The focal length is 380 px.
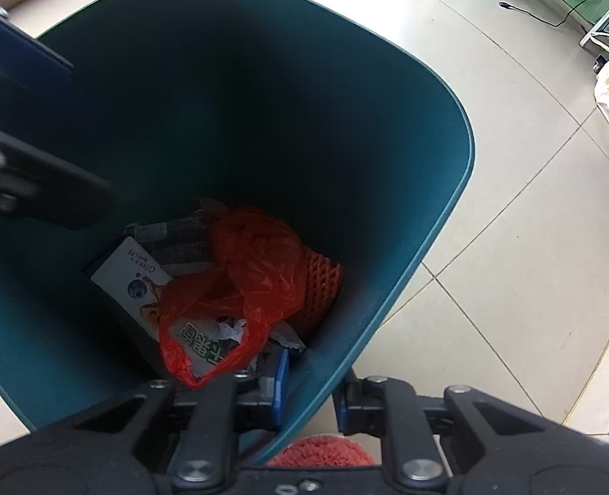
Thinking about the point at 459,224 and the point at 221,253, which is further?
the point at 459,224

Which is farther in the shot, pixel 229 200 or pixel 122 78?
pixel 229 200

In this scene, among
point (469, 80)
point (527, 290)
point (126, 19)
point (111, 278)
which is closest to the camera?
point (126, 19)

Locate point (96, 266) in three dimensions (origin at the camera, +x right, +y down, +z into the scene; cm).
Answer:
(-18.7, 1.4, 30.4)

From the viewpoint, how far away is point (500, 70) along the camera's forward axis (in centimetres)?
64.7

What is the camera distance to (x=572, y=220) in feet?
1.71

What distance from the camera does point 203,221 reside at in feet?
1.21

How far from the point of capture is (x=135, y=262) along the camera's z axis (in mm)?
321

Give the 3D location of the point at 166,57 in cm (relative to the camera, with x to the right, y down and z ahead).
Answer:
(-10.1, -14.1, 24.0)

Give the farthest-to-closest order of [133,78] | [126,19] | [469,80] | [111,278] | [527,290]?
[469,80]
[527,290]
[111,278]
[133,78]
[126,19]

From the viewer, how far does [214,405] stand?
0.08m

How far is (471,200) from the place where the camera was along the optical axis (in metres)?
0.50

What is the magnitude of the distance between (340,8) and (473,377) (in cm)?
68.5

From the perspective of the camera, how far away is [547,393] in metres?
0.40

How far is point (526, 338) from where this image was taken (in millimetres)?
426

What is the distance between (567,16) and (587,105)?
1.706ft

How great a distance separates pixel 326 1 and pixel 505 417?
78.2 centimetres

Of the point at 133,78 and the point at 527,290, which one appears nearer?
the point at 133,78

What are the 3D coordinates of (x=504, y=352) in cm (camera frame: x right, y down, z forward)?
(25.2, 12.9, 41.5)

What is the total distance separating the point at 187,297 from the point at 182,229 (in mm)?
77

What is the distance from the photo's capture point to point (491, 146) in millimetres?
547

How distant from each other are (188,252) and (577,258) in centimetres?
56.5

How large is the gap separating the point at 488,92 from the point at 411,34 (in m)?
0.19
